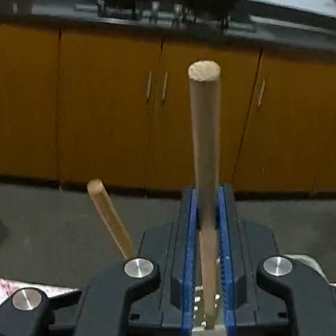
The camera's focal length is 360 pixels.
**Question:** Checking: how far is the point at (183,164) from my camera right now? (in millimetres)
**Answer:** 1555 millimetres.

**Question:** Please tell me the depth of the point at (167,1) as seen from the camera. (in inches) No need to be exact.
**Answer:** 64 inches.

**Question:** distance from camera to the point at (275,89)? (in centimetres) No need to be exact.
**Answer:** 140 centimetres.

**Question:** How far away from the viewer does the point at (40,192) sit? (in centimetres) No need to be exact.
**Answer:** 158 centimetres.

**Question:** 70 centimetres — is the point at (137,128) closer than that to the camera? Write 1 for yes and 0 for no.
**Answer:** 0

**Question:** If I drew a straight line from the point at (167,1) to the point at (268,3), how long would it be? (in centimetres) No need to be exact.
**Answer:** 56 centimetres.

